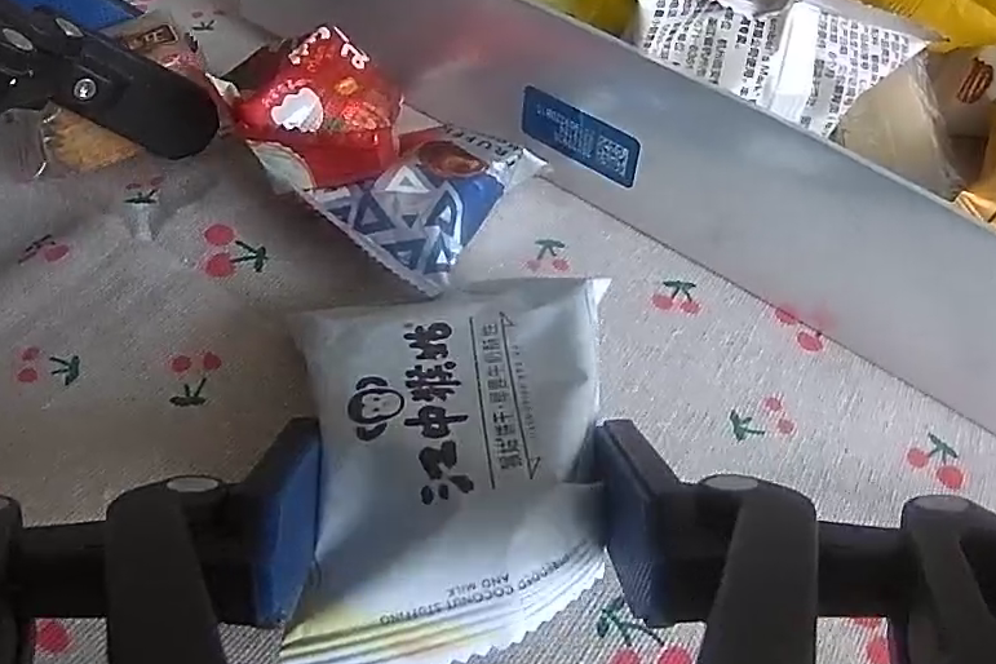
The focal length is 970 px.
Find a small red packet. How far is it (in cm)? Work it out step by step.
Location: (313, 109)
Opposite edges: (259, 156), (375, 70)
Apparent span = √((375 − 259)² + (156 − 70)²) = 144 px
Real span ≈ 3.1 cm
Distance from the camera = focal length × real span / apparent span = 970 × 3.1 / 144 = 20.9 cm
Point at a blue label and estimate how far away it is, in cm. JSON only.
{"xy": [549, 120], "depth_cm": 22.5}
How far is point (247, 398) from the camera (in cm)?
17.8
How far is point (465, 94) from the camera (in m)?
0.240
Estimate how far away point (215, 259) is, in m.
0.204
